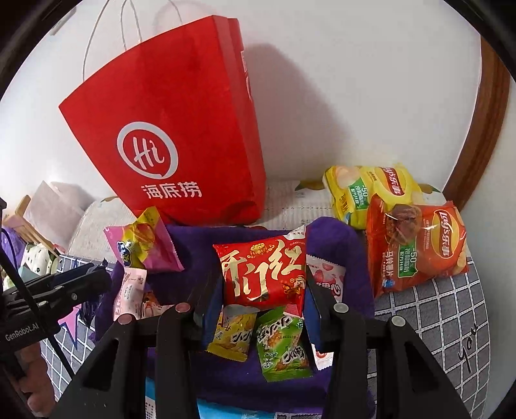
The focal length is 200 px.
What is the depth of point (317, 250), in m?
0.23
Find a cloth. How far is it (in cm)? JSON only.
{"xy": [224, 381], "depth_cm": 16.5}
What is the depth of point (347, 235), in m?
0.22
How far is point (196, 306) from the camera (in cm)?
7.8
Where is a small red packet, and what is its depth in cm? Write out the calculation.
Location: (264, 272)
Opposite edges: (224, 286), (304, 270)
Size in the image = sqrt((304 - 224)^2 + (286 - 270)^2) = 82 px
Physical size: about 4.4 cm
Depth = focal length * physical size / size in the image = 200 * 4.4 / 82 = 10.7 cm
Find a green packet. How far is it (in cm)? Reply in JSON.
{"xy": [283, 360], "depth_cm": 14.0}
